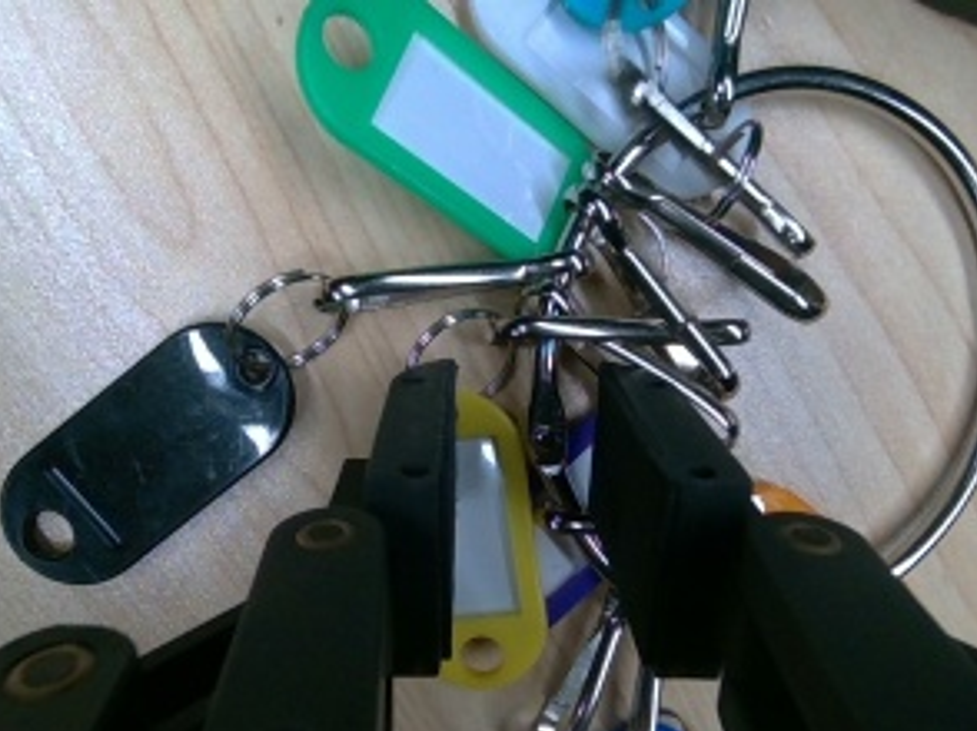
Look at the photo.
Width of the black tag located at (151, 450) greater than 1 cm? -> yep
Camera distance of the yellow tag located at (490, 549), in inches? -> 3.7 in
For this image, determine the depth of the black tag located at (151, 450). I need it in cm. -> 10.5 cm
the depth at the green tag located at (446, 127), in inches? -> 4.0 in
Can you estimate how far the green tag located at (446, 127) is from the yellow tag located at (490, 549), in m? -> 0.058 m
